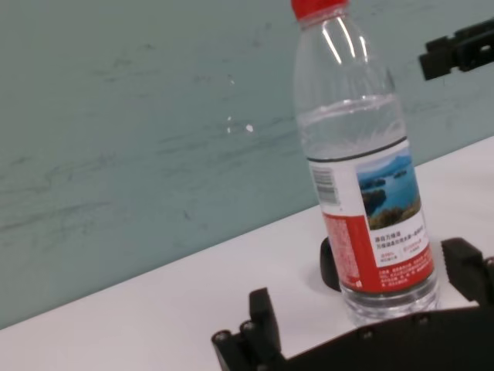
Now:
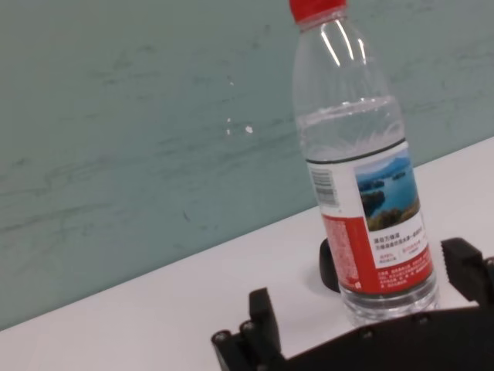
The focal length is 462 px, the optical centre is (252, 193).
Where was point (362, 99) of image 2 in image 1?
[363, 97]
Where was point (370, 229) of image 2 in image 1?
[371, 228]
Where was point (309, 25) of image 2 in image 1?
[310, 23]
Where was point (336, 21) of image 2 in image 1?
[337, 18]
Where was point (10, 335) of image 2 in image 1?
[10, 333]
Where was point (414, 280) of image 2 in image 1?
[415, 279]
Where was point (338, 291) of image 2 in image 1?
[339, 290]
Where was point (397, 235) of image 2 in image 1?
[398, 233]
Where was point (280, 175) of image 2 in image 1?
[281, 174]
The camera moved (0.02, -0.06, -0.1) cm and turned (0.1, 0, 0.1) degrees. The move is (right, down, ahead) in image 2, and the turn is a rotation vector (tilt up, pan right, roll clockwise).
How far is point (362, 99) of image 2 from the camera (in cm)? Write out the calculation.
Same point in image 1: (363, 97)
Lens distortion: small
Without the rotation = (363, 97) rotated by (-0.1, 0, -0.1) degrees = (363, 98)
Shift in x = 363 - 362 = 1 px, too small to triangulate
Depth ~ 26.5 cm
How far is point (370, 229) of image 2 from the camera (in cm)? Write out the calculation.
Same point in image 1: (371, 228)
Lens distortion: small
Without the rotation = (371, 228) rotated by (-0.1, 0, -0.1) degrees = (371, 229)
Shift in x = 371 - 370 = 1 px, too small to triangulate
Depth ~ 27.9 cm
